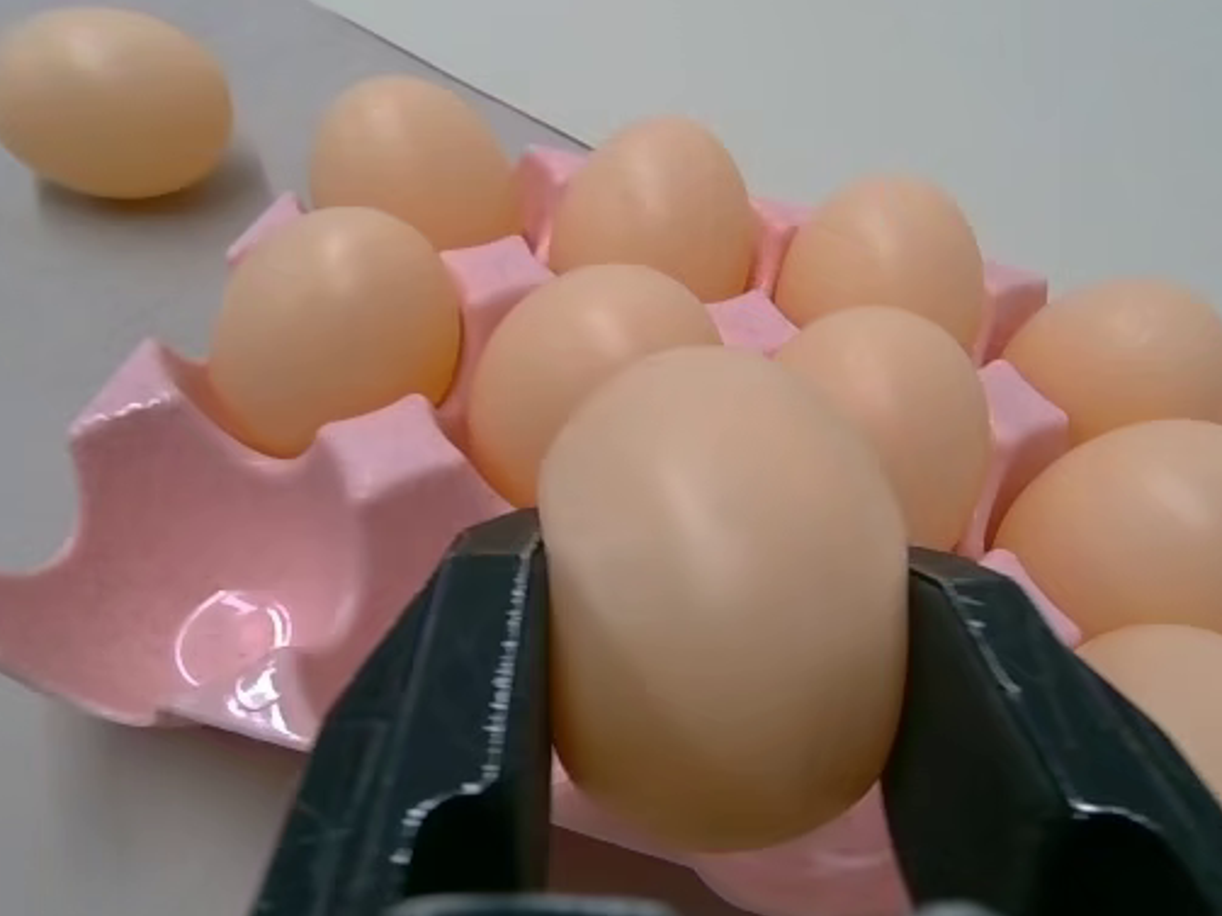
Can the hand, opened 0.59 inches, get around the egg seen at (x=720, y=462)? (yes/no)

no

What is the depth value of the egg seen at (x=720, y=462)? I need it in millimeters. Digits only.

82

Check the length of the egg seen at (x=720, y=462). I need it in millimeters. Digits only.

46

